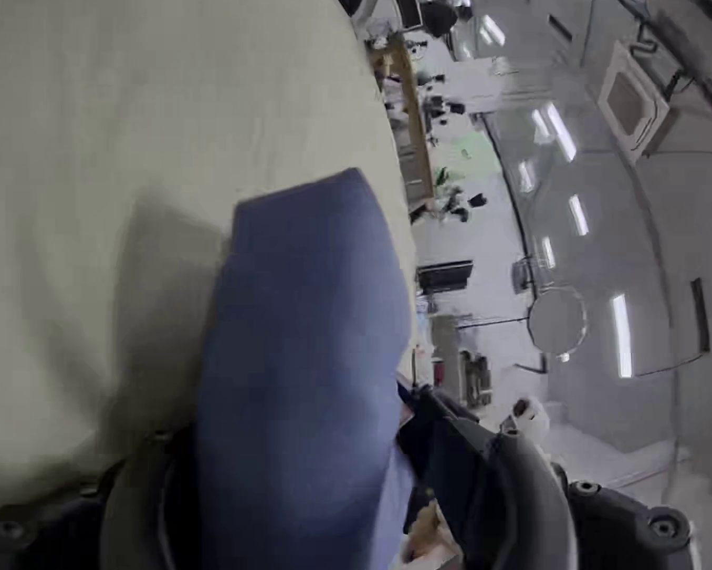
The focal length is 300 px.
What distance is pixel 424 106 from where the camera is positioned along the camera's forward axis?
12.948 feet

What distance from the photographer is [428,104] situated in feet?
12.780

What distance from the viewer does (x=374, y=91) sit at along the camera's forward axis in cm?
72.0

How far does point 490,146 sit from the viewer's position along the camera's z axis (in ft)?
16.011

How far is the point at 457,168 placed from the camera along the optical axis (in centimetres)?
478.8

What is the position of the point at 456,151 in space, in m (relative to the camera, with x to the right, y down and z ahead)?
(1.858, -2.423, 4.931)

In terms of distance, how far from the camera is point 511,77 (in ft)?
16.769

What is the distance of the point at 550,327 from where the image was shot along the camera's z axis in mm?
3061

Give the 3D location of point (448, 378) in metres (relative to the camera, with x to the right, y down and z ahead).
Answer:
(1.215, 1.205, 3.663)

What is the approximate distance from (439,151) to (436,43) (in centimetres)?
370.1

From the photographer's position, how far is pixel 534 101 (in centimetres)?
555.2

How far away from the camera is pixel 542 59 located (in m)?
4.740

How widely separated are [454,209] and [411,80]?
2933mm

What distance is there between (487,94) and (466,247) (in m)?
3.760

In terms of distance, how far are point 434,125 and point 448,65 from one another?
2953 mm

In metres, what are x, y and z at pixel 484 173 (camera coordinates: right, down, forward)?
(2.262, -1.938, 4.716)
